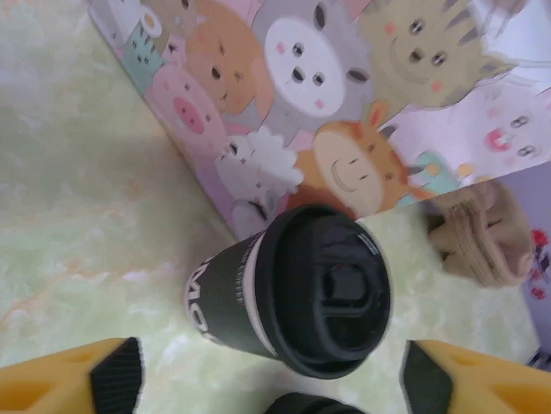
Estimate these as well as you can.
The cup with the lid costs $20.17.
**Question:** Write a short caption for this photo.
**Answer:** A dark lidded cup sits on a pale marbled surface beside a sheet of cartoon animals.

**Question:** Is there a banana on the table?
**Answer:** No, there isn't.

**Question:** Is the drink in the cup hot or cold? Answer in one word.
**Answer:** Unknown

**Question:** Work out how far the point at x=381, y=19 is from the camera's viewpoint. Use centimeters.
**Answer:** 15.6 cm

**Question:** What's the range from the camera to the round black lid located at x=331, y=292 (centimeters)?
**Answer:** 18.0 cm

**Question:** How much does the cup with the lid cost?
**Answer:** The cup with the lid costs $20.17.

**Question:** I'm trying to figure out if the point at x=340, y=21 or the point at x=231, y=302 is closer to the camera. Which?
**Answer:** The point at x=340, y=21

